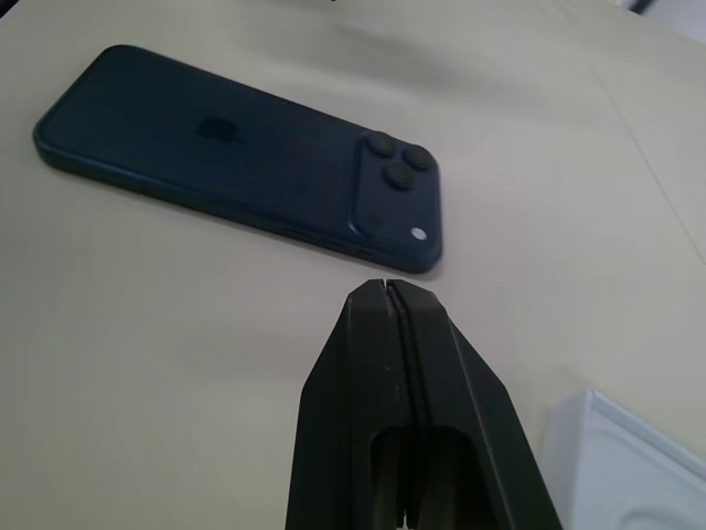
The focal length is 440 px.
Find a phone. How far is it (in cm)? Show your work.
Position in the image: (342, 176)
Edges: (61, 97), (440, 211)
Size in pixels = sqrt((440 - 61)^2 + (211 - 97)^2) = 396 px
True size ≈ 16.7 cm
Distance = focal length * true size / size in pixels = 440 * 16.7 / 396 = 18.6 cm
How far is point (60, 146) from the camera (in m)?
0.160
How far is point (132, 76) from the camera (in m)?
0.192
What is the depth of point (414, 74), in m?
0.285
